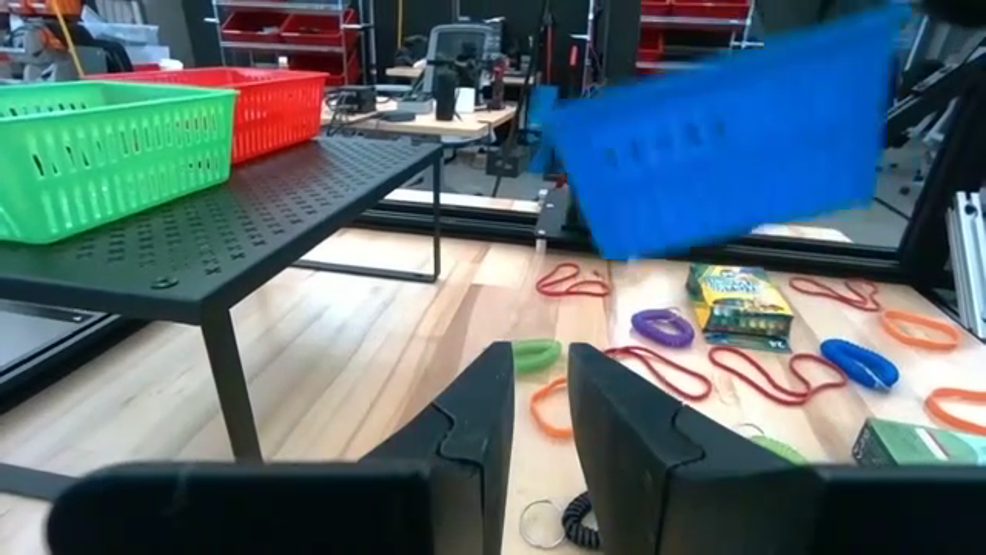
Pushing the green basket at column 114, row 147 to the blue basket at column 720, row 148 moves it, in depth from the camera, closer
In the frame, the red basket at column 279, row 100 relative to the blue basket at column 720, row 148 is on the left.
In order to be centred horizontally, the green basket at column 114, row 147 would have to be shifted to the right.
